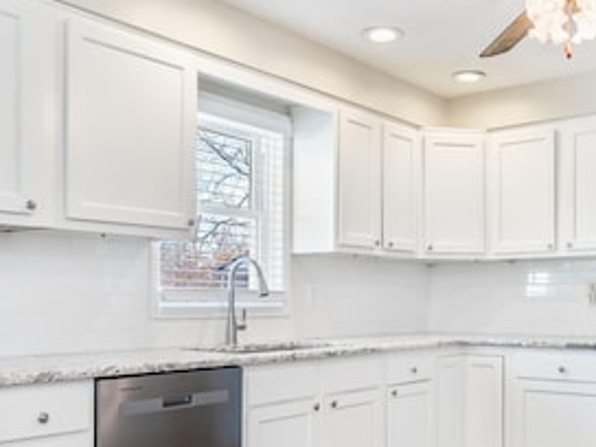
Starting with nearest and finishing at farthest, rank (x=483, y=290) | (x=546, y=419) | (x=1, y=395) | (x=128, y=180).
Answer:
(x=1, y=395) → (x=128, y=180) → (x=546, y=419) → (x=483, y=290)

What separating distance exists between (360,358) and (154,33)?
163 cm

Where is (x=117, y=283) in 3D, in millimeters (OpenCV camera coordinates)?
(-723, 256, 3262)

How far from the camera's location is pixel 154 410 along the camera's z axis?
2628mm

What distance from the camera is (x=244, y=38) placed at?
3.67 m

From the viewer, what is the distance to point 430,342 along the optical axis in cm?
394

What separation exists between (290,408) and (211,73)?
4.81ft

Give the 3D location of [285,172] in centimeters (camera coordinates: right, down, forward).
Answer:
(-5, -26, 415)

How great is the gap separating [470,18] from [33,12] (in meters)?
1.87

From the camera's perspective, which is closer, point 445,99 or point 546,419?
point 546,419

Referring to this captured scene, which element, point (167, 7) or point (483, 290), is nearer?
point (167, 7)

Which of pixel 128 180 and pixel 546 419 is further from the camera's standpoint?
pixel 546 419

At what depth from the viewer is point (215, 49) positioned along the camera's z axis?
3.53 meters

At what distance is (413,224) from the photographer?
14.7ft

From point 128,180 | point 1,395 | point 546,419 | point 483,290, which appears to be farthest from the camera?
point 483,290

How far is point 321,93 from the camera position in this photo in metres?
4.07

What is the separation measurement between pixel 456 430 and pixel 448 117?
2034mm

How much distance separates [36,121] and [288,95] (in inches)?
53.7

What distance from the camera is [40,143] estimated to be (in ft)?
9.25

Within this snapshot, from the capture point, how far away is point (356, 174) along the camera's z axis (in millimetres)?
4167

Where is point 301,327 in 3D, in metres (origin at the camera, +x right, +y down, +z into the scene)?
(0.02, 0.56, 4.12)

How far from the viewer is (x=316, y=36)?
13.1ft

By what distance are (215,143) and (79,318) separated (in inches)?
44.7
